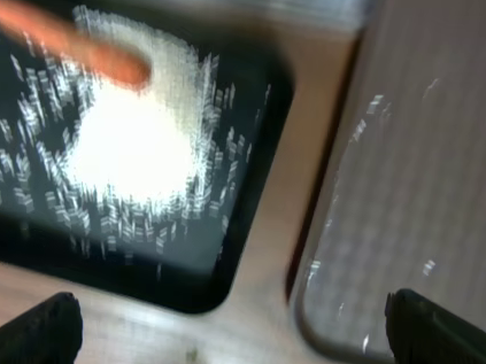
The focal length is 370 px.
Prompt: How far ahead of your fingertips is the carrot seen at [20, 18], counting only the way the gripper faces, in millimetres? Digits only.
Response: 201

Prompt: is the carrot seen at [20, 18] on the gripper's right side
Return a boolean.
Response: false

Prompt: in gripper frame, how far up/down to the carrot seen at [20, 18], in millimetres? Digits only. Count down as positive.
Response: -59

